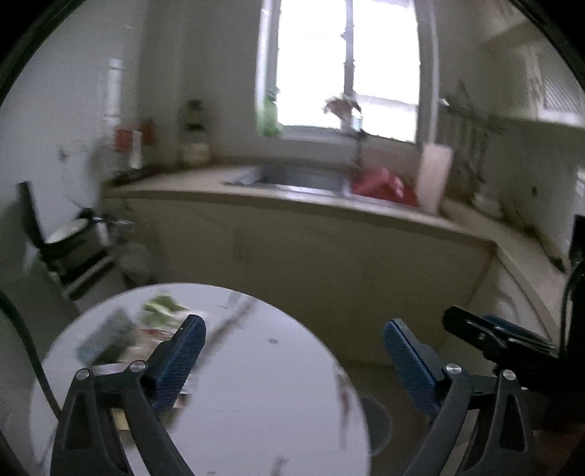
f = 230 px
Question: Give an estimate of the distance between pixel (182, 175) and the white round table located at (256, 403). (Unit: centimetres)
Answer: About 98.0 cm.

Question: how far away is pixel (421, 355) from the camera in this shot
(Unit: centimetres)
Answer: About 7.4 cm.

Question: Which is closer to where the photo was taken from, the white round table located at (256, 403) or pixel (189, 155)?
Answer: The white round table located at (256, 403).

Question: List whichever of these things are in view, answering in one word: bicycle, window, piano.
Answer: Window

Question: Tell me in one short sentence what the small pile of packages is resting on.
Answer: The small pile of packages is on the white table.

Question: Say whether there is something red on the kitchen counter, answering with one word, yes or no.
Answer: Yes

